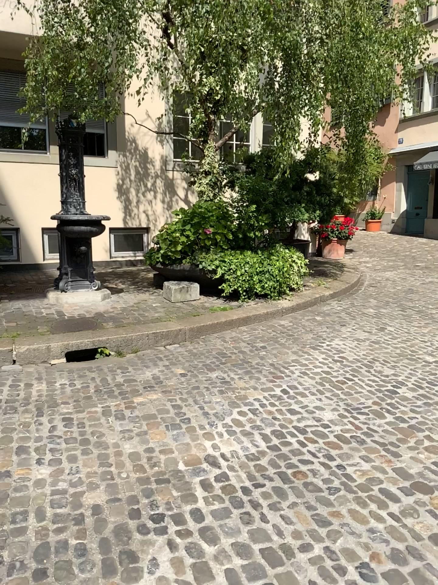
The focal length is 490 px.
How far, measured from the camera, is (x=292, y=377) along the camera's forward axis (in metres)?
3.83

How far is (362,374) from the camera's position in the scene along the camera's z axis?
154 inches

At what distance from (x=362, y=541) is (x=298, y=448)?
0.76 meters

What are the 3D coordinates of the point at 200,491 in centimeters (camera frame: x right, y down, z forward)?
(-9, 95, 231)

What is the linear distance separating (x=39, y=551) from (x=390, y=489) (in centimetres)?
160

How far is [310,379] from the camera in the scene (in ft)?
12.4

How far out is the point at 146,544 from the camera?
1957 millimetres

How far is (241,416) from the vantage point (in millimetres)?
3115

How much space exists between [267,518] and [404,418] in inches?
55.5

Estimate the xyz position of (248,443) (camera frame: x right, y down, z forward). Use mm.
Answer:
(163, 865, 2770)

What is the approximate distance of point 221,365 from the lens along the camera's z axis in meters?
4.09

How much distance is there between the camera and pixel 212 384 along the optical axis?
3654mm

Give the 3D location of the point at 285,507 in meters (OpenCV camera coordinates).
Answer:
(0.30, 0.98, 2.21)

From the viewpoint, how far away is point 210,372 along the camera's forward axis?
391 centimetres

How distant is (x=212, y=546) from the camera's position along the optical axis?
1.96 metres
